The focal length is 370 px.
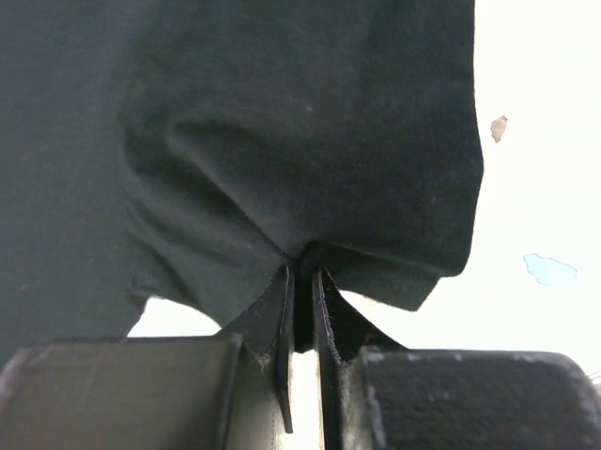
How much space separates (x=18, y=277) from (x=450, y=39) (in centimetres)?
25.8

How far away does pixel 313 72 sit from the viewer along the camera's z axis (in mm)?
124

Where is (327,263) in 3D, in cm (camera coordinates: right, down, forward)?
(0.8, 1.4, 15.5)

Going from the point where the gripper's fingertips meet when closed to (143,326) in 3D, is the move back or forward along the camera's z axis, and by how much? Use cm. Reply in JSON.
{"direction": "forward", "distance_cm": 6.4}

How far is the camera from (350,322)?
0.088 m

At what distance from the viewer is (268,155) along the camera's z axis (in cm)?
14.1

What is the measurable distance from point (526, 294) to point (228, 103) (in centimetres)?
13.7

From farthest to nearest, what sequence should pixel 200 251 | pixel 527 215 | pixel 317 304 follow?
pixel 200 251 > pixel 527 215 > pixel 317 304

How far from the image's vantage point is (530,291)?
144mm

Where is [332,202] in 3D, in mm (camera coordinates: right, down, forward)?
(9, -11, 142)

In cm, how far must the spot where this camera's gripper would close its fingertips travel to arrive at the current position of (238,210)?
3.9

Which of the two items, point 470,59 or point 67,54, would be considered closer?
point 470,59

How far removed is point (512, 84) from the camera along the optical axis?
4.51 inches

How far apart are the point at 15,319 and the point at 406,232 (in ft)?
0.837

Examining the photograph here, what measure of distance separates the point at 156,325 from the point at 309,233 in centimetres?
11.9

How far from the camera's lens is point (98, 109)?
154 mm

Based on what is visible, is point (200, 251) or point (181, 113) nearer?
point (181, 113)

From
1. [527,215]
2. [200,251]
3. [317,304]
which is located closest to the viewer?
[317,304]

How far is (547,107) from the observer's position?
115 millimetres

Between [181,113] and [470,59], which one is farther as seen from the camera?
[181,113]

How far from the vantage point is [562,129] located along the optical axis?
0.382ft

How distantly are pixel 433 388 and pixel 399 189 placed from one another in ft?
0.363

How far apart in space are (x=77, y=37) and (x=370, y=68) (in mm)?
114

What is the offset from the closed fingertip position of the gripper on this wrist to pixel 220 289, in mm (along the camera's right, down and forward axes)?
(-42, 11, 32)

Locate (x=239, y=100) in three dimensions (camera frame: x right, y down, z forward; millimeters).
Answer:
(-25, -48, 135)

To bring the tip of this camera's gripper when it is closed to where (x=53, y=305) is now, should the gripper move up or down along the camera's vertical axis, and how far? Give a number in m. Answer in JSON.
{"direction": "down", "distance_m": 0.028}

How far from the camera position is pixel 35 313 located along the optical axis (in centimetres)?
23.1
